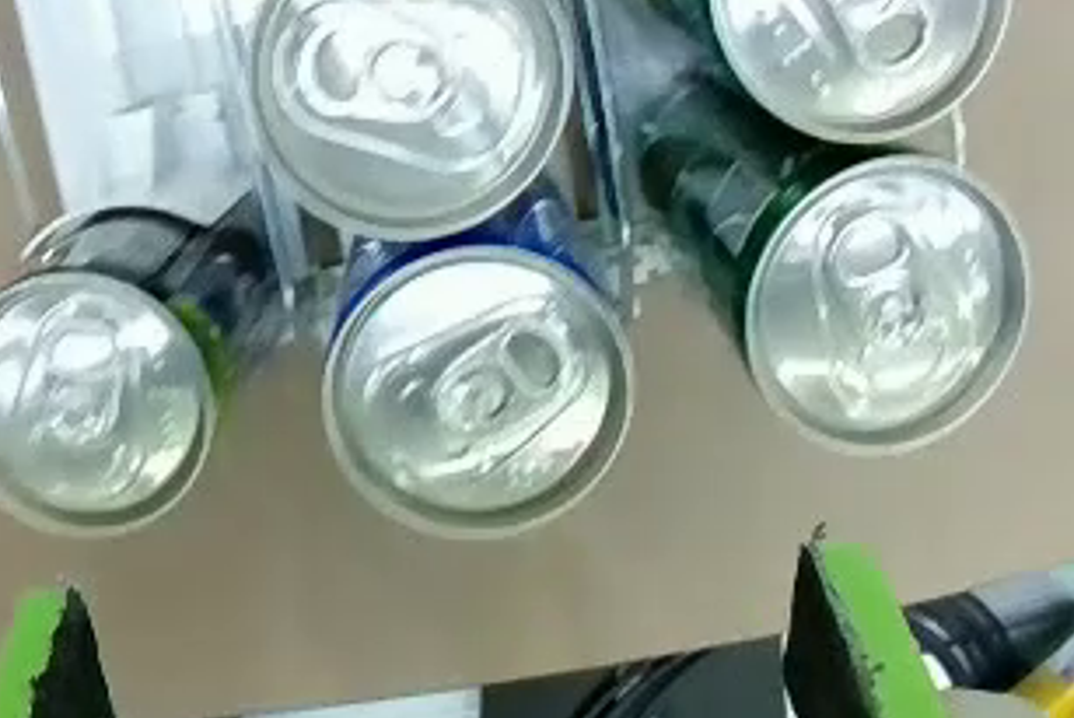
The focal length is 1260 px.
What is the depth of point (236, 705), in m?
0.40
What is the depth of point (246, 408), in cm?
36.9
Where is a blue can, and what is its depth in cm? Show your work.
Pixel: (481, 387)
Endpoints: (323, 388), (627, 388)
Span in the image = 627 - 323 = 304 px
Physical span: about 5.2 cm
Distance = focal length * physical span / span in the image = 1260 * 5.2 / 304 = 21.6 cm
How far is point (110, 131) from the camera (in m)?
0.34
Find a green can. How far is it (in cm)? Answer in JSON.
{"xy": [893, 299], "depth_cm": 20.3}
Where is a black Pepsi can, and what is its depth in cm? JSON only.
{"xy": [89, 397], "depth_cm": 23.2}
